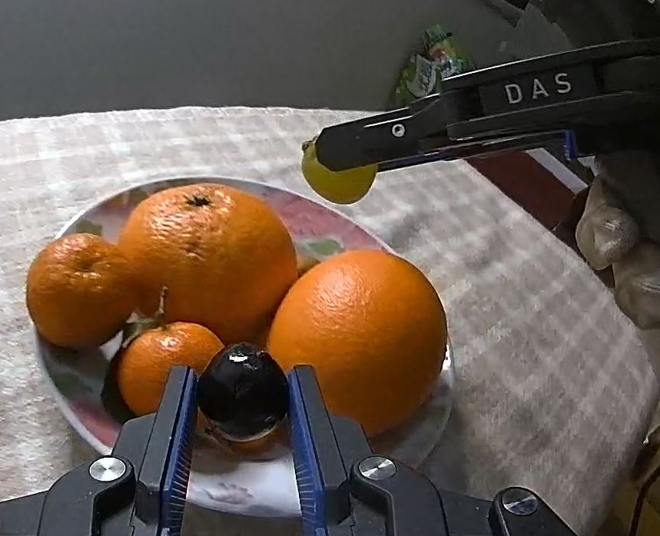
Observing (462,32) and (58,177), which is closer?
(58,177)

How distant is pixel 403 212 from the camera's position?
0.36 metres

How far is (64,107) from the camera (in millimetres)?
544

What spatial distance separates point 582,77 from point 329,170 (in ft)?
0.35

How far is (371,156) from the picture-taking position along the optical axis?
17.5 cm

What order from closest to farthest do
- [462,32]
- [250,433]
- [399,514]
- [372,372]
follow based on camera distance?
[399,514]
[250,433]
[372,372]
[462,32]

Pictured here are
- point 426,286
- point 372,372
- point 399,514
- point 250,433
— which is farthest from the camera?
point 426,286

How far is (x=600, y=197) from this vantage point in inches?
6.41

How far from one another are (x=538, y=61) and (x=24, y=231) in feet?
0.79

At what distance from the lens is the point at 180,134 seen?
13.06 inches

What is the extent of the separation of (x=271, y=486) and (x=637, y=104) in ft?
0.52

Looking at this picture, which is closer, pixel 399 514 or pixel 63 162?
pixel 399 514

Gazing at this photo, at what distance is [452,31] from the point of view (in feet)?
3.10

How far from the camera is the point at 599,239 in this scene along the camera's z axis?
160 mm

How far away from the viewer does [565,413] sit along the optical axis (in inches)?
10.18

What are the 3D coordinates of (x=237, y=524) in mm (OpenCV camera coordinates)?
(-29, 92, 149)

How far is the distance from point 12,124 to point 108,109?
358mm

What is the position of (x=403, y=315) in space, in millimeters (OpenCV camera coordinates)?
(25, 16, 156)

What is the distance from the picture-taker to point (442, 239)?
35.4 cm

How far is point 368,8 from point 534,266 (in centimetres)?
60.9

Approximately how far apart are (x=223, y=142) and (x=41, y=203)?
15.4cm

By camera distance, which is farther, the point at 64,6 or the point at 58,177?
the point at 64,6

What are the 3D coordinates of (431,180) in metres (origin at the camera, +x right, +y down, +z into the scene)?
(0.096, -0.080, 0.428)
